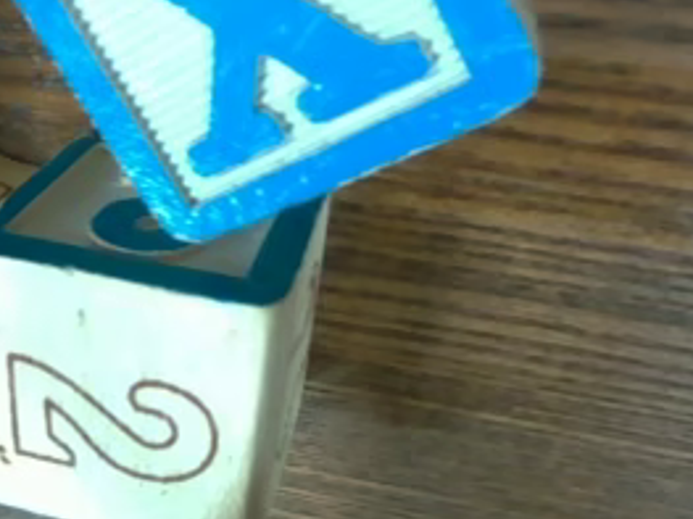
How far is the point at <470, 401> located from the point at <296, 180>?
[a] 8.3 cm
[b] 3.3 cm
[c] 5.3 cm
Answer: [c] 5.3 cm
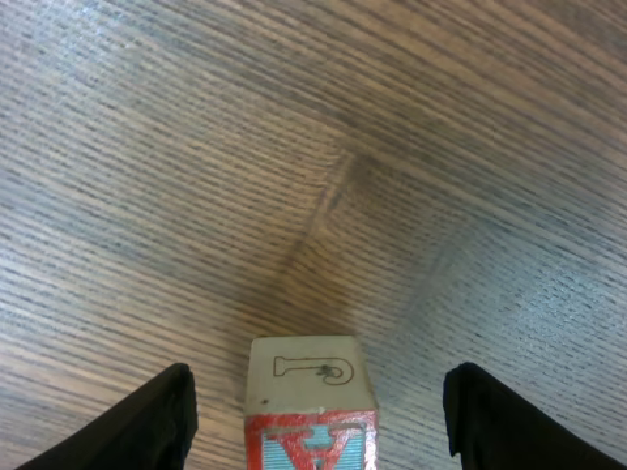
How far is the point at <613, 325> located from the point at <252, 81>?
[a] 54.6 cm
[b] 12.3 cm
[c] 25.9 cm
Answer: [b] 12.3 cm
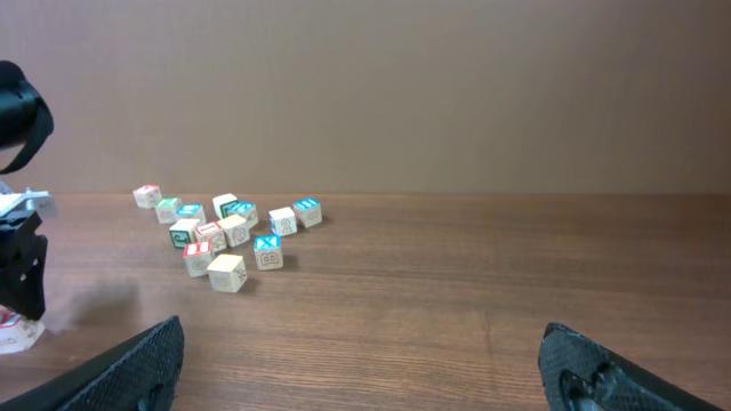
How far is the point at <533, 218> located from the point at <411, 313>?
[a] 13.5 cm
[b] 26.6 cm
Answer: [b] 26.6 cm
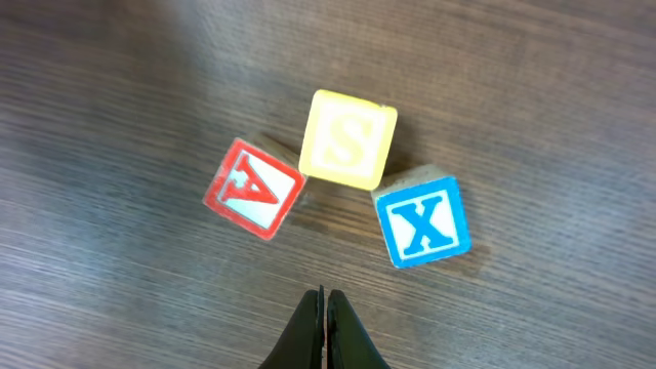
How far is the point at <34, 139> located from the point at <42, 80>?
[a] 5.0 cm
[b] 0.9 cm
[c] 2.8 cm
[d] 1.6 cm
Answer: [c] 2.8 cm
